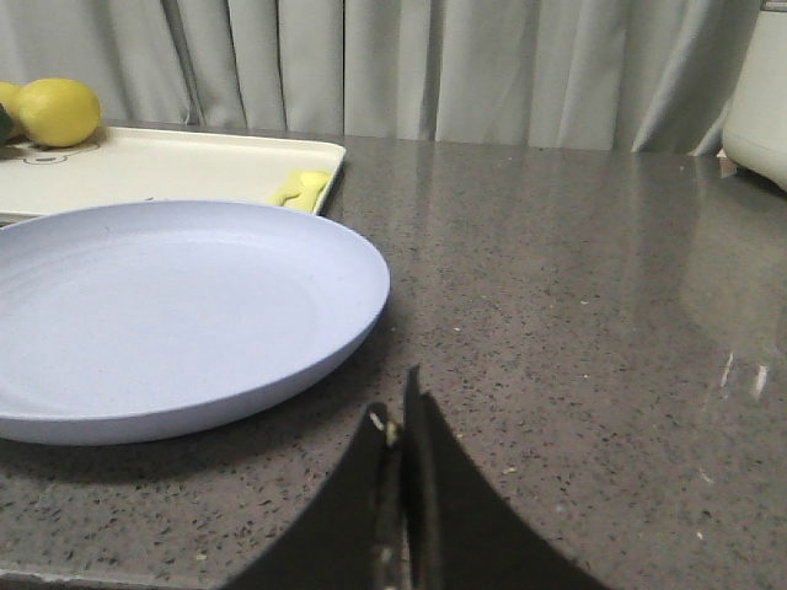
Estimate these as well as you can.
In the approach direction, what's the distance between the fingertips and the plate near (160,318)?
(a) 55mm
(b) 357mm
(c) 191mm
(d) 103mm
c
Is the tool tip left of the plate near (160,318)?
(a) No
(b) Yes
a
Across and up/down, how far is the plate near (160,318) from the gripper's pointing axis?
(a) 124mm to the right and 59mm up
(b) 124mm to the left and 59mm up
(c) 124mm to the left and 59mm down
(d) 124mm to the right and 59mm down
c
